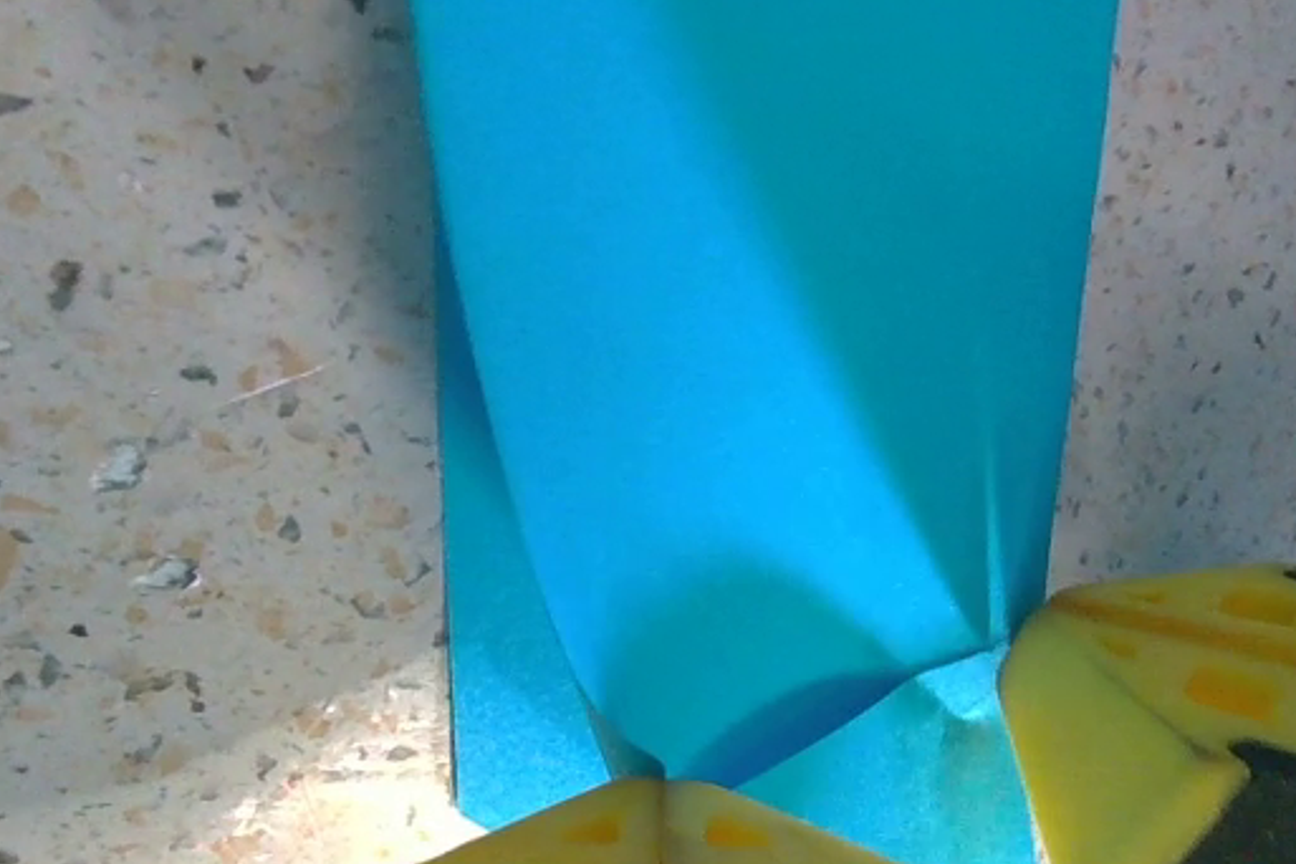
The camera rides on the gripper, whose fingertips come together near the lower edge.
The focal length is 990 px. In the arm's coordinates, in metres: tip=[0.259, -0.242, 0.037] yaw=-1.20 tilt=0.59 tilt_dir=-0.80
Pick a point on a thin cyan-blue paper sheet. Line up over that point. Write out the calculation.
Thin cyan-blue paper sheet: at (766, 125)
Going straight down, the gripper lands at: (546, 724)
Offset right in the image ≈ 0.027 m
Offset up in the image ≈ 0.068 m
Image right, in the arm's axes = (cos(yaw), sin(yaw)) = (cos(-1.20), sin(-1.20)) = (0.362, -0.932)
Image up, in the arm's axes = (-sin(yaw), cos(yaw)) = (0.932, 0.362)
Move = offset right × image right + offset up × image up = 0.027 × (0.362, -0.932) + 0.068 × (0.932, 0.362) = (0.073, -0.001) m
Target = tip + move = (0.259, -0.242) + (0.073, -0.001) = (0.332, -0.243) m
Distance to move = √(0.073² + (-0.001)²) = 0.073 m
Already lined up (within 0.02 m)? 0.073 ≥ 0.02, so no
